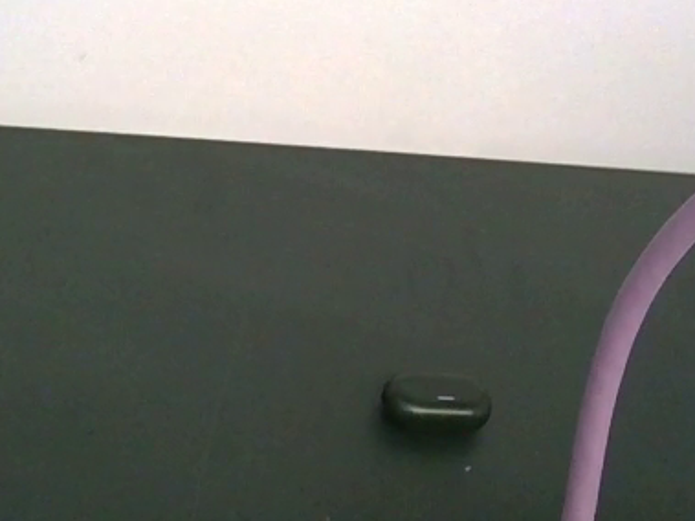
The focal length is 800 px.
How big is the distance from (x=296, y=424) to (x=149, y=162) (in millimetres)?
275

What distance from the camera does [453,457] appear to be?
468 mm

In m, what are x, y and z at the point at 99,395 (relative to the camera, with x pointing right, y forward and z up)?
(-0.140, 0.439, -0.076)

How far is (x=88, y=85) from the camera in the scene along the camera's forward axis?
63.4cm

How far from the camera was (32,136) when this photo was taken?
24.38 inches

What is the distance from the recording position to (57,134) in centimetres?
62.7

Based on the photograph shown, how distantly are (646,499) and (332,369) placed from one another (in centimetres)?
20.1

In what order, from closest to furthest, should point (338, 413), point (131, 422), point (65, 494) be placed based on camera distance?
point (65, 494) < point (131, 422) < point (338, 413)

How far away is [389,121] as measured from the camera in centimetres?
72.6

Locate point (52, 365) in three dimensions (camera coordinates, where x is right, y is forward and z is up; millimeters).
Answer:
(-171, 447, -61)

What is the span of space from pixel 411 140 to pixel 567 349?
264 mm

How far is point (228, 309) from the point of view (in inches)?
20.45

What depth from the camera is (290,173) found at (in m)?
0.665

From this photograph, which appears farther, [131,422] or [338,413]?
[338,413]

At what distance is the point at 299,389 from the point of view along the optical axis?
0.479 meters

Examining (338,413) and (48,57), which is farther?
(48,57)

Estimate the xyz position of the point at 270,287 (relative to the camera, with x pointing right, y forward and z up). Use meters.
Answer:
(-0.054, 0.547, -0.018)

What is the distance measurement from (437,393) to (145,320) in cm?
18.5

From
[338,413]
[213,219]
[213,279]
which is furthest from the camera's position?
[213,219]

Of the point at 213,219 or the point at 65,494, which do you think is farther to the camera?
the point at 213,219

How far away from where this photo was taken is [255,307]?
1.724ft

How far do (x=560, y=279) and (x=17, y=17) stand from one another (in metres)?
0.461

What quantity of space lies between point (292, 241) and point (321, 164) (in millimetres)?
117
